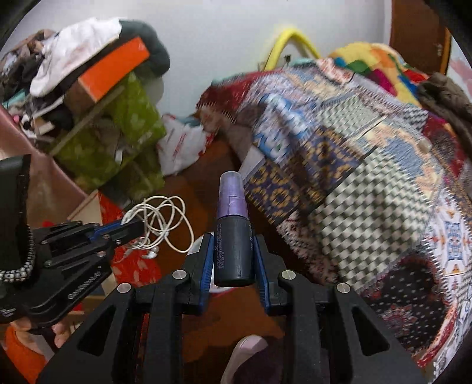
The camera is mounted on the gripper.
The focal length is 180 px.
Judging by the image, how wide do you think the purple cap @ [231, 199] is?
1.9 centimetres.
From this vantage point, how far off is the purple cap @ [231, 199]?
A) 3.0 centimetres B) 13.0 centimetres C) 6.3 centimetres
B
